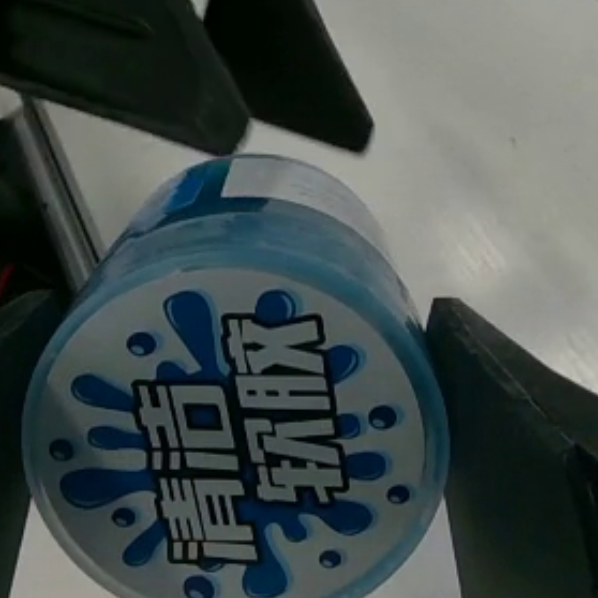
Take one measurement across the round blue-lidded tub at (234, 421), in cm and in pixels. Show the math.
Actual span ≈ 6.2 cm
Opposite edges: (84, 292), (428, 521)
Span in the image = √((428 - 84)² + (521 - 292)²) = 413 px
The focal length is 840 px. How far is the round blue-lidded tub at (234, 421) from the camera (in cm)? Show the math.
Depth = focal length · actual span / span in the image = 840 · 6.2 / 413 = 12.6 cm
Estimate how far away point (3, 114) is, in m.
0.66
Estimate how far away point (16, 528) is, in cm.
12.2
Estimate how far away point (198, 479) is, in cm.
12.7
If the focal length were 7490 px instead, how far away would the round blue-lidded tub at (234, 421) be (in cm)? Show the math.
Depth = focal length · actual span / span in the image = 7490 · 6.2 / 413 = 112.4 cm
